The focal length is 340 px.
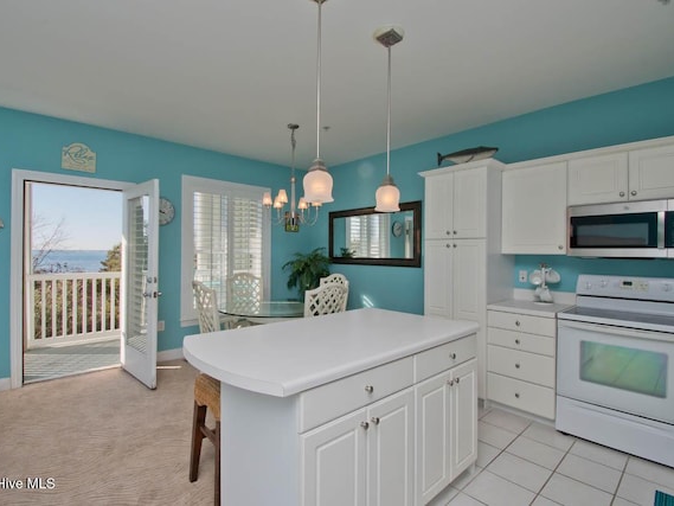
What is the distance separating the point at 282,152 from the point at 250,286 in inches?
69.6

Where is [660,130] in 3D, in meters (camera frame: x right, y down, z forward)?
(2.37, -0.89, 2.56)

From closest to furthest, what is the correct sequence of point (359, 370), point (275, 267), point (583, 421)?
point (359, 370) → point (583, 421) → point (275, 267)

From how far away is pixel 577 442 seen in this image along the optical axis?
2.43 m

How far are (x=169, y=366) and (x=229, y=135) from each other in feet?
8.85

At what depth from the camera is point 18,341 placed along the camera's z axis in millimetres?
3062

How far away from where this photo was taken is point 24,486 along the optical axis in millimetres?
1835

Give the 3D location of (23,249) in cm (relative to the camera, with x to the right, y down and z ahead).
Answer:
(-294, -3, 307)

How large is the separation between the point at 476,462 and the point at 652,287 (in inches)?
69.4

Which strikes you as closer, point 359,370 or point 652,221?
point 359,370

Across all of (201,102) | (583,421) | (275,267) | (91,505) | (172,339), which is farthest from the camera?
(275,267)

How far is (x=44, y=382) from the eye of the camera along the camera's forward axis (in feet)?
10.8

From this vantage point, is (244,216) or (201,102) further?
(244,216)

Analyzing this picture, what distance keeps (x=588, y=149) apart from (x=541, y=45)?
3.65 feet

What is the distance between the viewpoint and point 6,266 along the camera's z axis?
3020mm

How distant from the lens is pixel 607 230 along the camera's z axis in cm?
255

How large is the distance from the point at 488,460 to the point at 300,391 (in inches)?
69.3

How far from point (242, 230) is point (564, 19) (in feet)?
12.6

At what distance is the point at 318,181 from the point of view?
155cm

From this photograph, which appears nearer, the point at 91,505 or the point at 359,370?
the point at 359,370

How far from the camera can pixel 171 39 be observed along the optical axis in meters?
2.02

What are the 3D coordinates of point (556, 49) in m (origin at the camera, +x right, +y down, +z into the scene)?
(1.38, -1.28, 2.18)

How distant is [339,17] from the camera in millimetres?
1852
